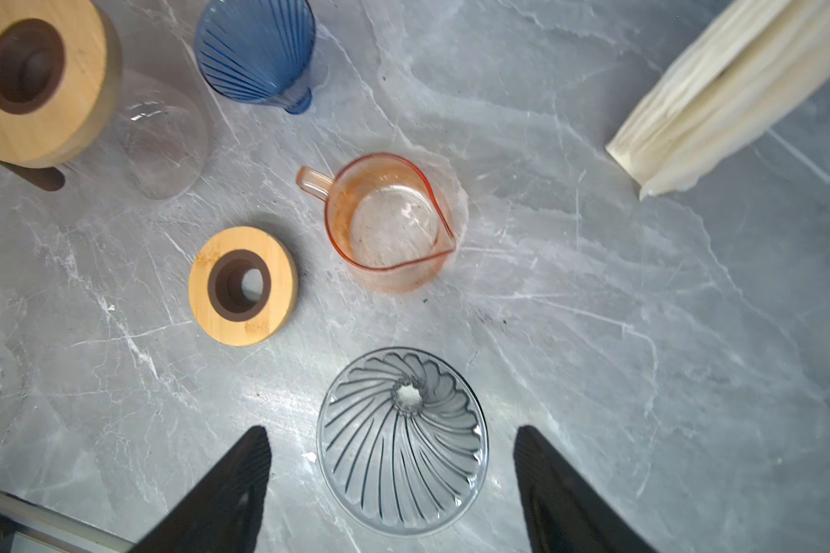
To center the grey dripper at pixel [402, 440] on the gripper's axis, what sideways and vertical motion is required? 0.3 in right; 6.6 in down.
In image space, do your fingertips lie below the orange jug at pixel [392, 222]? Yep.
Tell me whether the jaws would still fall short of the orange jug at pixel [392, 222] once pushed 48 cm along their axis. Nope
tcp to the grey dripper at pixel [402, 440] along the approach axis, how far Approx. 4.7 in.
